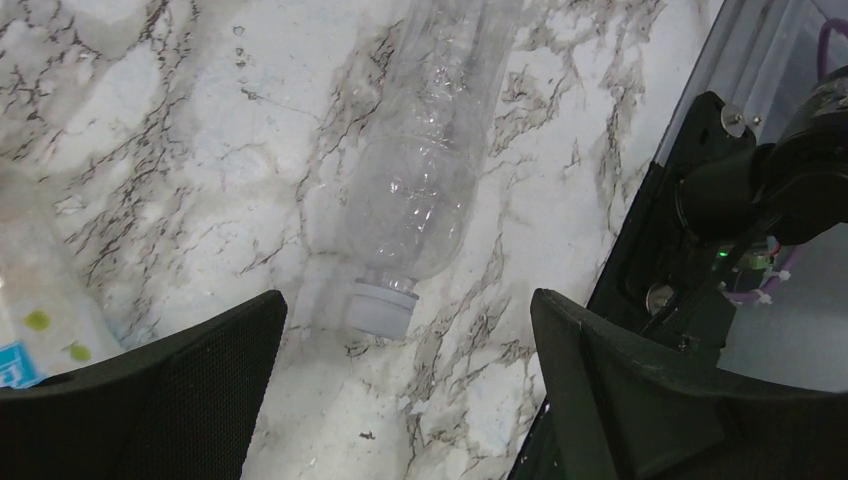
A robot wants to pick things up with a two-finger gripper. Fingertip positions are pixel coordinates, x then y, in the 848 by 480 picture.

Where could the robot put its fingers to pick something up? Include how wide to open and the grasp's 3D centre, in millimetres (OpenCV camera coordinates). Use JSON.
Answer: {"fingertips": [[320, 298], [417, 311]], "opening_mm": 52, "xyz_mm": [-30, 31, 227]}

